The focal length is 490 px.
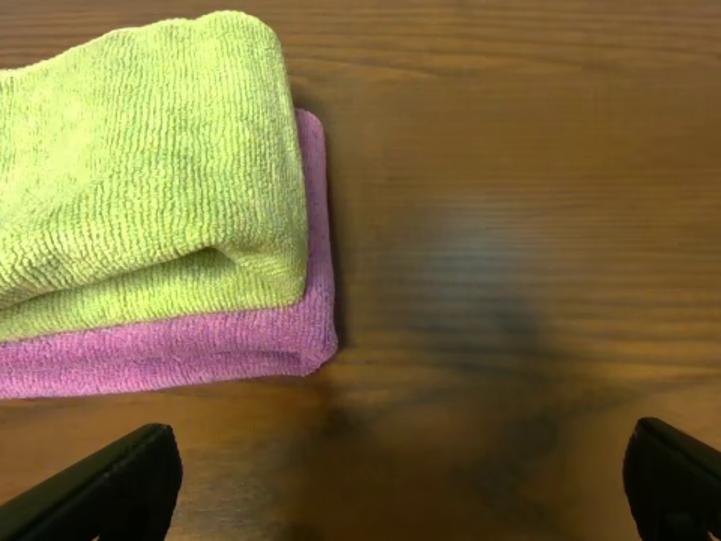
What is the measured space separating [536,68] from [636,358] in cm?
17.7

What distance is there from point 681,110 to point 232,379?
0.263 m

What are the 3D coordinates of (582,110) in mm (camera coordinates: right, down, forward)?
(120, -86, 255)

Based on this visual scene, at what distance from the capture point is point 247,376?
187 mm

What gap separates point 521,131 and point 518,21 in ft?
0.320

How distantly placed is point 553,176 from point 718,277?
84 mm

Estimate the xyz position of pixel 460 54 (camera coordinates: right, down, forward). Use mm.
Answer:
(59, -128, 285)

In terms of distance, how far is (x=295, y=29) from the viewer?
309mm

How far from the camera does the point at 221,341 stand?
0.171 meters

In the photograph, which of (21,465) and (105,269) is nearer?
(105,269)

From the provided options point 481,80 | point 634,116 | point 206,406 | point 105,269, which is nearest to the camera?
point 105,269

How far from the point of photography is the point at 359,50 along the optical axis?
0.293 metres

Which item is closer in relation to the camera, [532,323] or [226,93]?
[226,93]

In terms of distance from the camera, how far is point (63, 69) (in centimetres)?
18.3

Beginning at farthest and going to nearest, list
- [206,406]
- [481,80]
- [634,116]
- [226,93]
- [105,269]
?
[481,80], [634,116], [206,406], [226,93], [105,269]

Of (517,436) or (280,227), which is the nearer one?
(280,227)

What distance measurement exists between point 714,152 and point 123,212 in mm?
265

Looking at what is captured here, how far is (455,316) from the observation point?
7.83 inches

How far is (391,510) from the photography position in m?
0.164

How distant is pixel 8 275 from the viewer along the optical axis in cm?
13.4

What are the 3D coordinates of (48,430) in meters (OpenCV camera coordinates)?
(-0.116, 0.060, 0.188)

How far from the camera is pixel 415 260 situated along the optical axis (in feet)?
0.702

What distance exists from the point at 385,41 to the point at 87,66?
17.5cm
